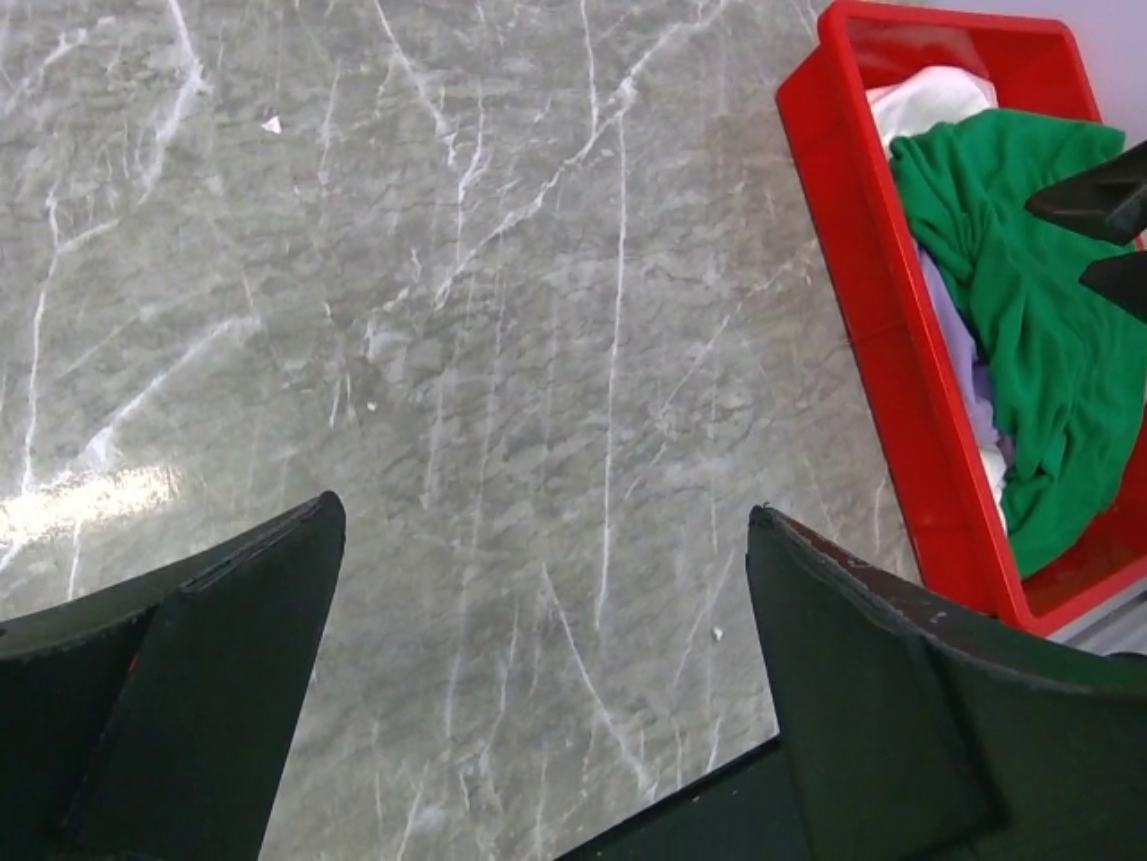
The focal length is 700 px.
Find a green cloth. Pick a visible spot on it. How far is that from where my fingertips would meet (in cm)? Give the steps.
Where the fingertips would meet: pixel (542, 518), depth ≈ 14.9 cm
Green cloth: pixel (1065, 354), depth ≈ 45.9 cm
Ahead = object depth − fingertip depth = 45.9 − 14.9 = 31.0 cm
Right of the fingertips ≈ 33.3 cm
Down from the fingertips ≈ -7.1 cm
Total distance = √(ahead² + right² + down²) = √(31.0² + 33.3² + (-7.1)²) = 46.0 cm
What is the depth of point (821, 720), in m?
0.104
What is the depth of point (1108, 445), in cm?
50.6
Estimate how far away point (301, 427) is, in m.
0.350
